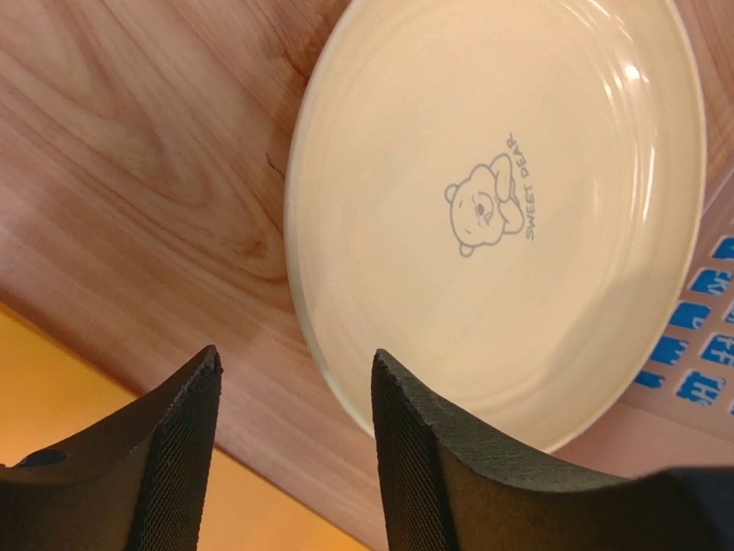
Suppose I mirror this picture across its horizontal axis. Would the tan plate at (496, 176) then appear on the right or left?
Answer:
right
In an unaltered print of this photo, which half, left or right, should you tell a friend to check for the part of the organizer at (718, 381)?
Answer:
right
